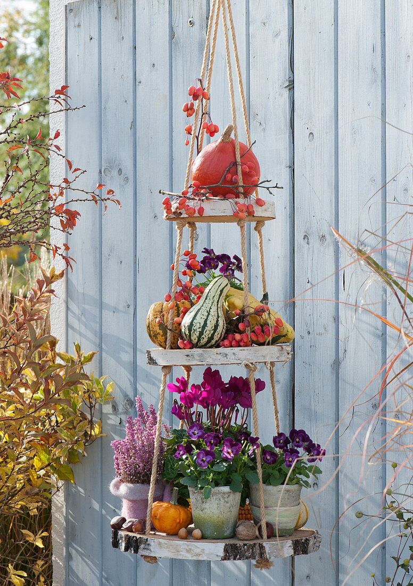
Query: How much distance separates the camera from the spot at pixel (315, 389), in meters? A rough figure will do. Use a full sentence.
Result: In camera coordinates, the spot at pixel (315, 389) has a depth of 2.3 metres.
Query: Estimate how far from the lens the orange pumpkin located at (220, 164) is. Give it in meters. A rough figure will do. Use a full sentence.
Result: The camera is separated from the orange pumpkin located at (220, 164) by 1.9 metres.
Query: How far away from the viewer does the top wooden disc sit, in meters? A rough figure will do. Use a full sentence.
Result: Seen from the camera, the top wooden disc lies at a depth of 1.8 metres.
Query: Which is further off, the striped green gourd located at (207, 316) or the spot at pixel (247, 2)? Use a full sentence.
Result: Between the striped green gourd located at (207, 316) and the spot at pixel (247, 2), the more distant from the lens is the spot at pixel (247, 2).
